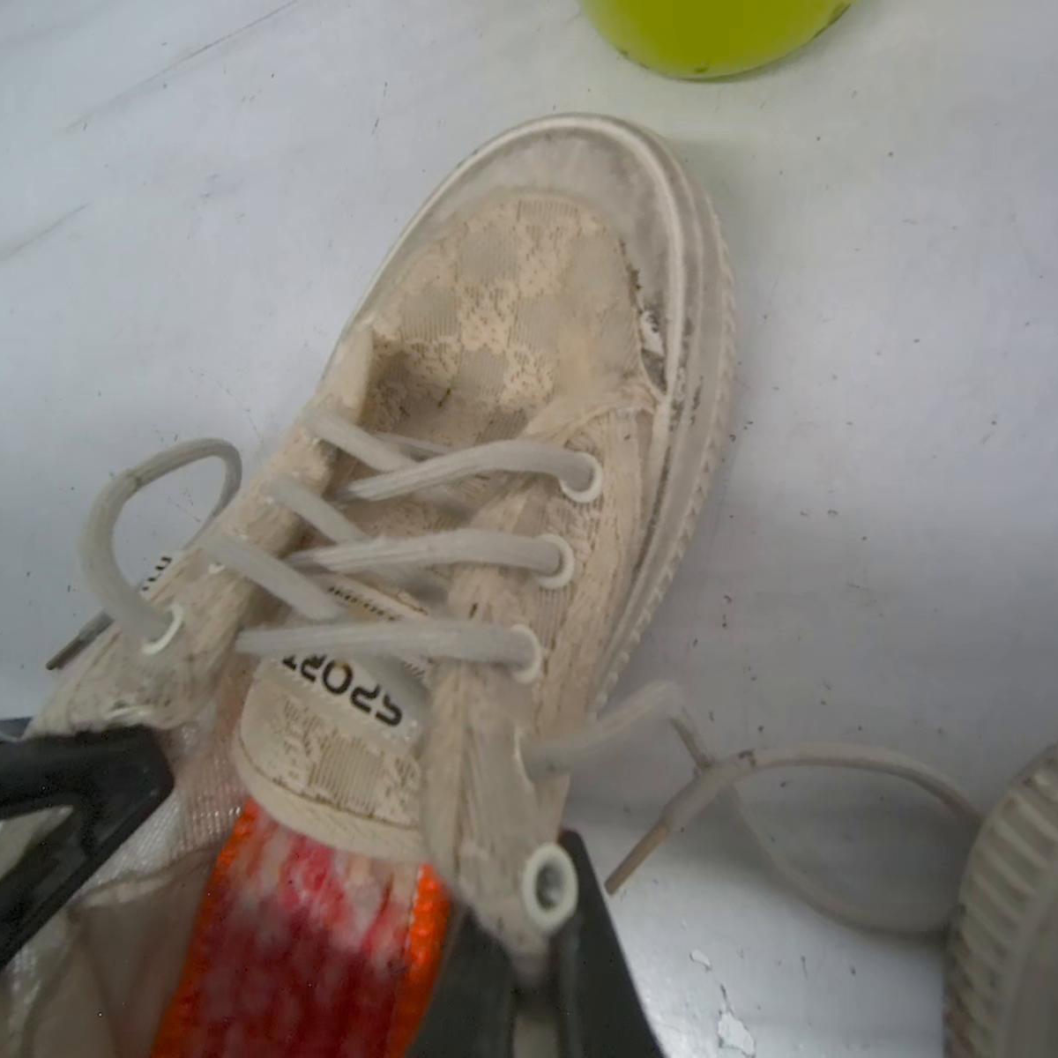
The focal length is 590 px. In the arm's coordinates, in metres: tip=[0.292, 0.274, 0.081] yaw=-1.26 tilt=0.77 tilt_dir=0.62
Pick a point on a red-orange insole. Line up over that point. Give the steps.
Red-orange insole: at (299, 935)
Spot straight below the gripper: (609, 802)
Gap right in the picture ≈ -0.049 m
Gap up in the picture ≈ -0.017 m
Picture right, in the arm's axes = (cos(yaw), sin(yaw)) = (cos(-1.26), sin(-1.26)) = (0.306, -0.952)
Picture up, in the arm's axes = (-sin(yaw), cos(yaw)) = (0.952, 0.306)
Move = gap right · picture right + gap up · picture up = -0.049 · (0.306, -0.952) + (-0.017) · (0.952, 0.306) = (-0.031, 0.041) m
New position = tip + move = (0.292, 0.274) + (-0.031, 0.041) = (0.261, 0.315) m
Length of the move = √((-0.031)² + 0.041²) = 0.051 m
Lined up already (within 0.02 m)? 0.051 ≥ 0.02, so no
